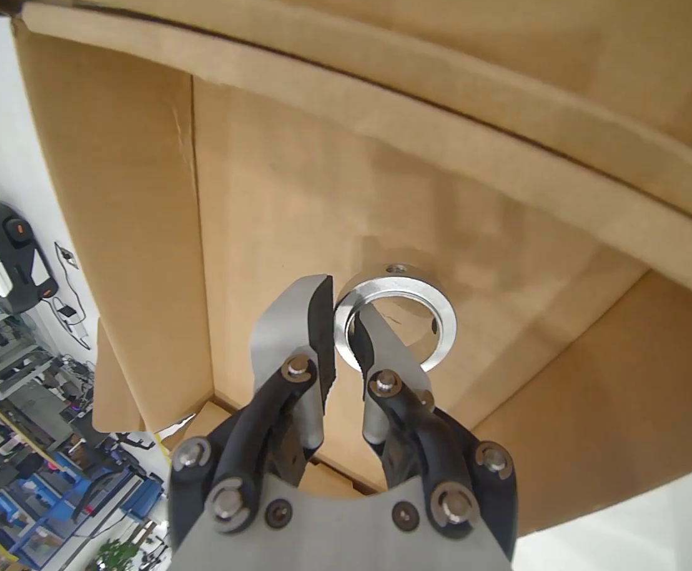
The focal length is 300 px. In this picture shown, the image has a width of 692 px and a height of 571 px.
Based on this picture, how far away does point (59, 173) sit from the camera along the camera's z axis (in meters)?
0.117

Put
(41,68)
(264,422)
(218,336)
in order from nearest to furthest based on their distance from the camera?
1. (264,422)
2. (41,68)
3. (218,336)

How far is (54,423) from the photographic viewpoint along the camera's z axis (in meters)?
2.720

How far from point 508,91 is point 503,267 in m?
0.088

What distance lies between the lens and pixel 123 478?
10.971ft

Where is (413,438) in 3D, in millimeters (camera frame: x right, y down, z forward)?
(17, 38, 70)

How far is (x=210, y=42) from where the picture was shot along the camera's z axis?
2.35 inches

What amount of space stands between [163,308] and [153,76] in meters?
0.135

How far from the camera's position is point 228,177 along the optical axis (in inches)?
6.19

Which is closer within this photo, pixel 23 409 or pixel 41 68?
pixel 41 68

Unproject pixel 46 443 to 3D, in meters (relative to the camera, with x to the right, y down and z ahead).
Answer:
(-2.940, 1.535, 2.577)

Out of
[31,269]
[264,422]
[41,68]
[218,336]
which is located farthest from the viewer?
[31,269]

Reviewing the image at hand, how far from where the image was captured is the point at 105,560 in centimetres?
307.5

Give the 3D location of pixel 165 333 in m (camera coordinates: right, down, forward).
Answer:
(-0.132, 0.035, 0.212)

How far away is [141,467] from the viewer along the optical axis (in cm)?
363.6

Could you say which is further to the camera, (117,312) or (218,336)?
(218,336)

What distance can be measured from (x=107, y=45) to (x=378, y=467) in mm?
284

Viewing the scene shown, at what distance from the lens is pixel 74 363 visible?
2858 mm

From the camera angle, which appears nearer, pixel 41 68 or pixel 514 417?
pixel 41 68

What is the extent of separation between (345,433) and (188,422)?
0.169 meters

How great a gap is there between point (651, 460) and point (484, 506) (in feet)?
0.172

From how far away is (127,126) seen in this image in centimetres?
12.7
